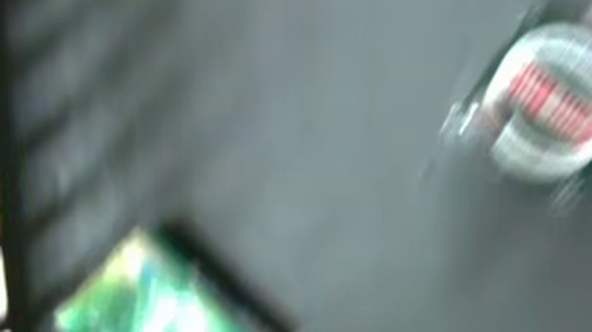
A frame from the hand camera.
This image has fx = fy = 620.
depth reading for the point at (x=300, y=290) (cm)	28.2
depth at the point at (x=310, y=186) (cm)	28.3
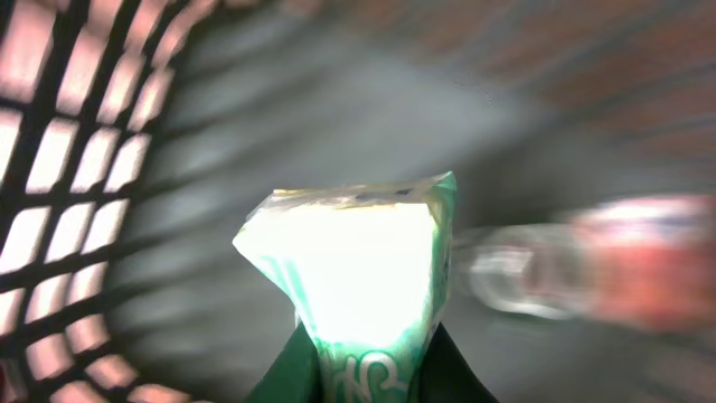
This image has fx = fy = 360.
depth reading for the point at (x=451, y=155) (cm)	21.7
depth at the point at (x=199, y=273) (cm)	21.3
